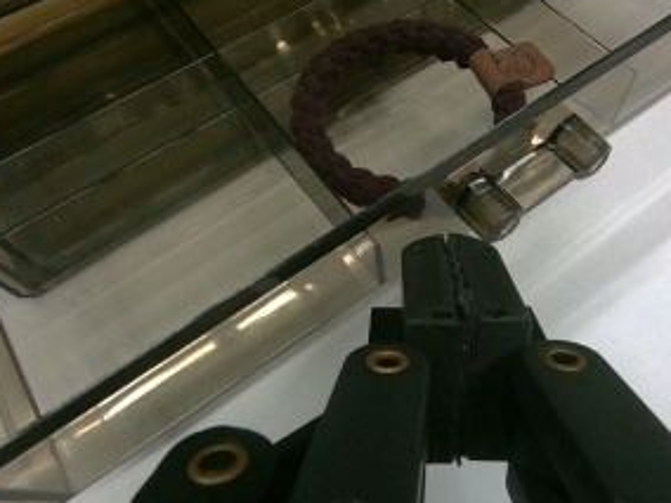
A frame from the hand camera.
which farther the point at <494, 175> or the point at <464, 374> ... point at <494, 175>
less depth (the point at <291, 400> vs the point at <466, 133>) ... point at <291, 400>
lens-to-point at <48, 459> distance (cm) ... 8.6
the point at <629, 3> depth (from camera) (cm) ... 18.8
spatial distance the point at <417, 400> to the point at <494, 175> (cm) ... 5.5
the point at <466, 133> to the point at <48, 459> dist (cm) ... 14.2
sensor-to-point at <417, 400> distance (cm) ... 6.3
the point at <291, 400> to the point at <464, 374> dist (cm) ... 6.9
